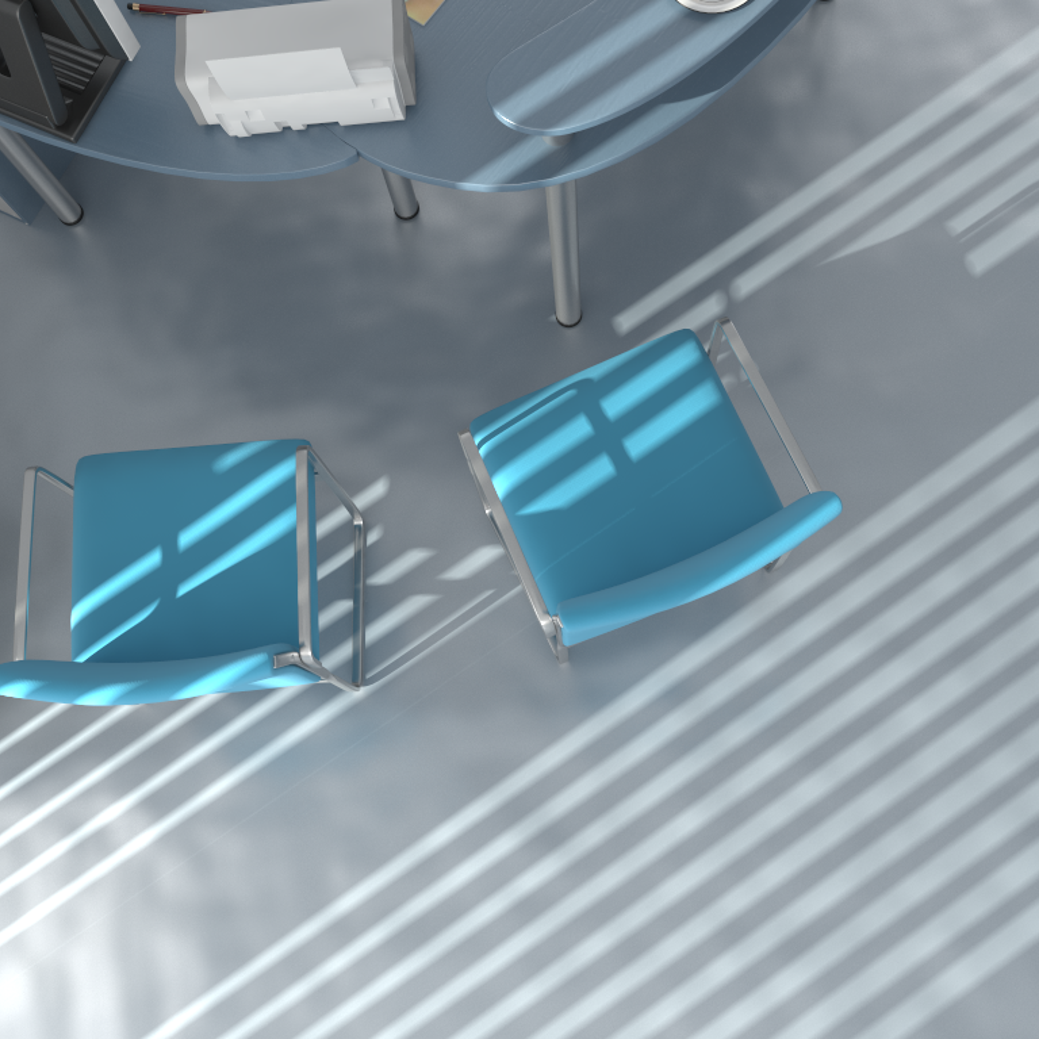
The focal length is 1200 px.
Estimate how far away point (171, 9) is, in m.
2.188
